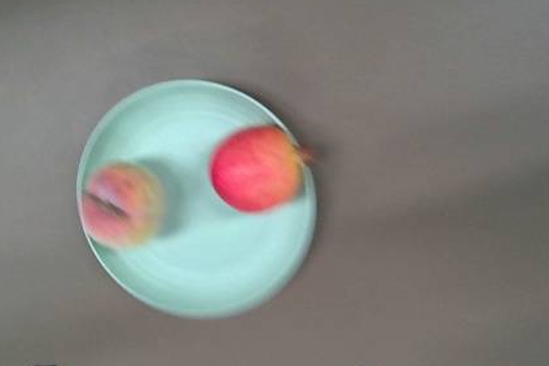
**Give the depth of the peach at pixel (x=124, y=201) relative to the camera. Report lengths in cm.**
~44.3 centimeters.

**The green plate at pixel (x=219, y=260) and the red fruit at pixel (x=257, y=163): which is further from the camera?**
The green plate.

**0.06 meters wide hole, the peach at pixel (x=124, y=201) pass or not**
No.

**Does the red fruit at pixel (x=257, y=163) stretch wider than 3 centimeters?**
Yes.

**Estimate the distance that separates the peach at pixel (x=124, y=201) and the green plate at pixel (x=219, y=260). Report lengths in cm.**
~11.6 centimeters.

